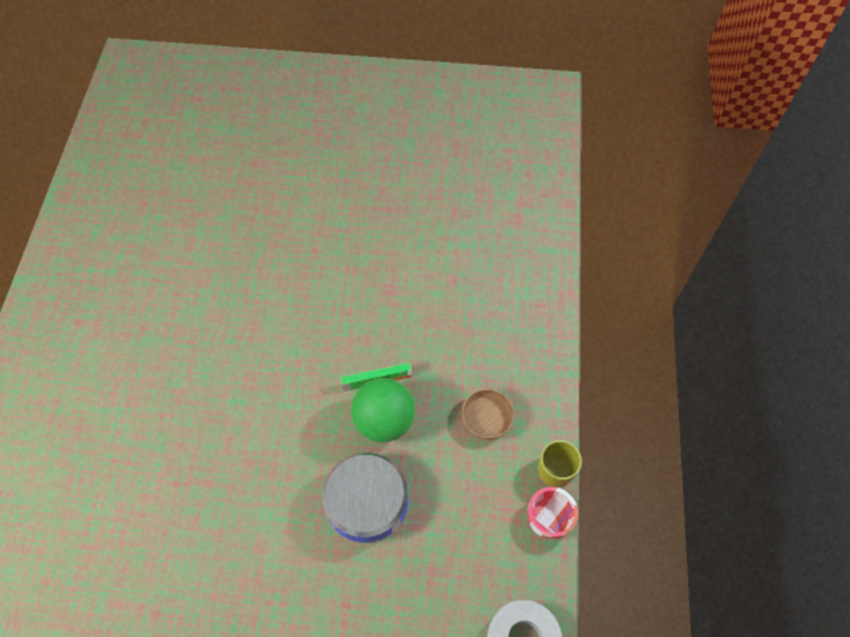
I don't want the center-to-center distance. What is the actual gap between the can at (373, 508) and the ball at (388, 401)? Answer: 0.5 inches
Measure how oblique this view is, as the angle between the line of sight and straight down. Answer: 28 deg
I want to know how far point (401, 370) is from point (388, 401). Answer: 2.8 inches
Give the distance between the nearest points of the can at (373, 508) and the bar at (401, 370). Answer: 3.3 inches
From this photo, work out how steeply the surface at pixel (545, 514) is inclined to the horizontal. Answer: 0 deg
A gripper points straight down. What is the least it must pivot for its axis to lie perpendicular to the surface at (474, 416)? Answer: 0 deg
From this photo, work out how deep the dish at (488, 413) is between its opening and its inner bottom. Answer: 0.5 inches
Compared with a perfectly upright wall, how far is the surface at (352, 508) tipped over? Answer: 90 deg
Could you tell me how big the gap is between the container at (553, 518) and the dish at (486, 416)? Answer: 2.7 inches
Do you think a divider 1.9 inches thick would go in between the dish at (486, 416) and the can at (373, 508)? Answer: yes
